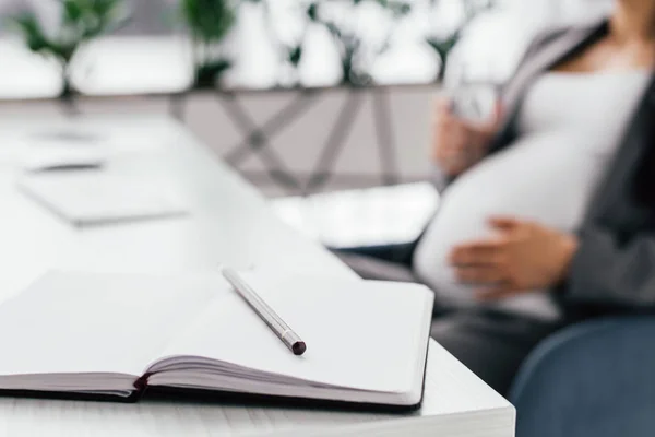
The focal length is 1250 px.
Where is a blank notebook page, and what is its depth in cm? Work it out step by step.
Position in the image: (326, 327)
Edge pixels: (182, 331), (427, 335)
Size in pixels = sqrt((427 - 182)^2 + (335 - 331)^2) = 245 px
Actual size ≈ 13.5 cm
Distance from the camera = focal length * actual size / size in pixels = 1250 * 13.5 / 245 = 68.9 cm
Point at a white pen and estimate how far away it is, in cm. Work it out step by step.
Position in the image: (265, 313)
Edge pixels: (223, 268), (304, 352)
Size in pixels = sqrt((304 - 223)^2 + (352 - 268)^2) = 117 px
Actual size ≈ 6.5 cm
Distance from the camera = focal length * actual size / size in pixels = 1250 * 6.5 / 117 = 69.4 cm
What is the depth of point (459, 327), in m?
0.991
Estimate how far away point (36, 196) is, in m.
0.976
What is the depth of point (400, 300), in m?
0.736
